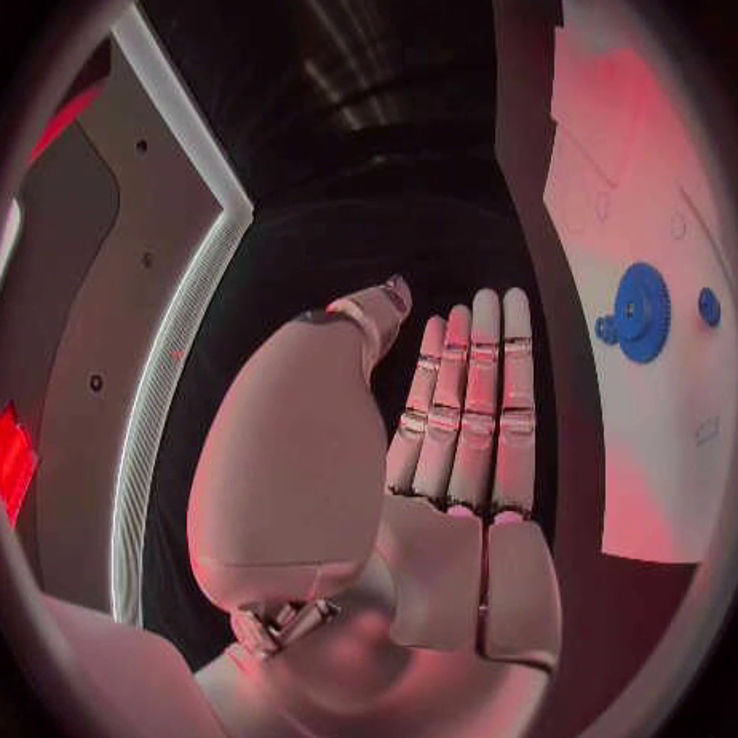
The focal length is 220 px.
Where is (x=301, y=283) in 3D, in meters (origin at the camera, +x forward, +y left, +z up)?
(0.997, 0.331, 0.335)

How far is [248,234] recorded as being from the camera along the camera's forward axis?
4.563 ft

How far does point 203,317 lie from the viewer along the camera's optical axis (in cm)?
138.2

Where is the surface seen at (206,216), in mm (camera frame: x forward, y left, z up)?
(1232, 1252, 945)

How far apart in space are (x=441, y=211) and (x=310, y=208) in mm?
780

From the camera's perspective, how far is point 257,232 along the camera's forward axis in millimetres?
1328

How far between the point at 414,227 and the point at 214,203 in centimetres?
155.8

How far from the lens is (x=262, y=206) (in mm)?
1421

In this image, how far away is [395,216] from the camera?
885 millimetres

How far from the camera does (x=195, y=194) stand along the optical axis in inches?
43.66

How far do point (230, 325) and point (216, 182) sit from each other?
99.8 centimetres

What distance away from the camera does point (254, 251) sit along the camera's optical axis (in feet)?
4.18

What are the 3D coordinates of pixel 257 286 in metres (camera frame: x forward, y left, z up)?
(1.143, 0.653, 0.389)

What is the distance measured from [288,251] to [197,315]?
0.95 meters

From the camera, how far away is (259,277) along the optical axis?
1.16 metres

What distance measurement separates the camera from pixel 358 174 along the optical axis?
1060mm
